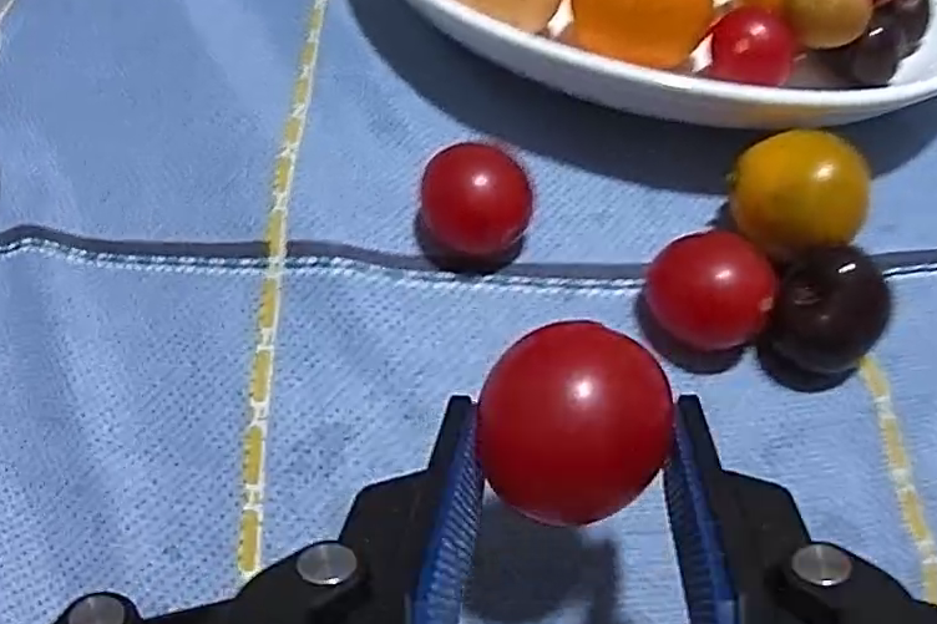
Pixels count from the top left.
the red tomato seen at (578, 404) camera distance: 10.3 centimetres
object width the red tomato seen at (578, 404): 2.8 centimetres
